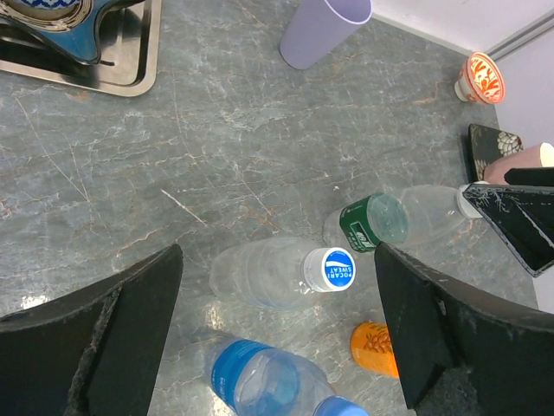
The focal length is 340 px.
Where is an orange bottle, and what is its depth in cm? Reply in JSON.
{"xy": [370, 341], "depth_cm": 43.8}
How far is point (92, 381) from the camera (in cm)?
7.9
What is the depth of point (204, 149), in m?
0.430
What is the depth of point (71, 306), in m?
0.083
